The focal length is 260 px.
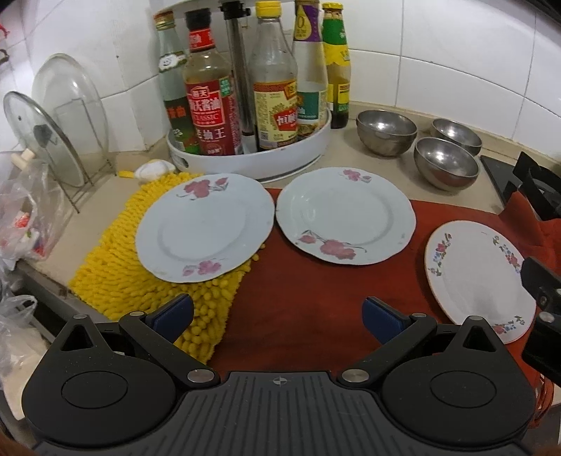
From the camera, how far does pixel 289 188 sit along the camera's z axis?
13.79 inches

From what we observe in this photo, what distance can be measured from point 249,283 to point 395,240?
170 mm

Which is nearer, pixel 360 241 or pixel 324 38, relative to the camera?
pixel 360 241

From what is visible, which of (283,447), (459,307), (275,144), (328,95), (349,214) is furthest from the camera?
(328,95)

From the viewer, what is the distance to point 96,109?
34.5cm

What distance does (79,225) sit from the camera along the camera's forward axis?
0.371 meters

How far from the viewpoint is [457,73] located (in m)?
0.377

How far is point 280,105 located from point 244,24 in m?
0.185

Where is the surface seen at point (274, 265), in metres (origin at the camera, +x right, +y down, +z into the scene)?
(-0.005, 0.029, 0.281)

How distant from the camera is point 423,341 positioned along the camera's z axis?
0.075 metres

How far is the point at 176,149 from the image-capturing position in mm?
373

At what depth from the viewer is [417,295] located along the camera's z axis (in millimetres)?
242

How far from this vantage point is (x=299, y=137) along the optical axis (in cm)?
40.1

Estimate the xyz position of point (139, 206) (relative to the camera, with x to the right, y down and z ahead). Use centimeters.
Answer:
(-21.0, -4.7, 35.4)

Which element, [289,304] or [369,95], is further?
[369,95]

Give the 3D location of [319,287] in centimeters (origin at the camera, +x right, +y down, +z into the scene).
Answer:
(4.1, 5.0, 25.9)

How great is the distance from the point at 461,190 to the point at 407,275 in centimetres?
19.9

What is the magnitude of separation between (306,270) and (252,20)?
411 mm

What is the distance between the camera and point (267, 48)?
0.259 meters

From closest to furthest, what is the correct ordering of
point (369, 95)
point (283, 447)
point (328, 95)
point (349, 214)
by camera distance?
1. point (283, 447)
2. point (349, 214)
3. point (328, 95)
4. point (369, 95)

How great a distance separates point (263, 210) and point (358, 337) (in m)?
0.175

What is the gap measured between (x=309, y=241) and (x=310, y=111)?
0.684 feet

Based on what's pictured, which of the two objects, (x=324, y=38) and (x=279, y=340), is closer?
(x=279, y=340)
